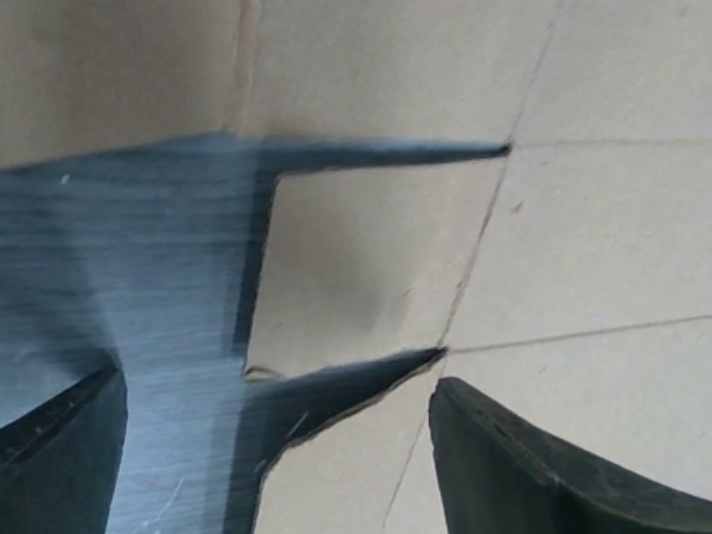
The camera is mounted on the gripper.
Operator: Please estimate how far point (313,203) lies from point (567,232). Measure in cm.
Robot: 7.4
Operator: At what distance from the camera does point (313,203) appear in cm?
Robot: 13.9
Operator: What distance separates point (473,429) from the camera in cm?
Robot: 11.5
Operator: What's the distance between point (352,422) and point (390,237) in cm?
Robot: 5.5
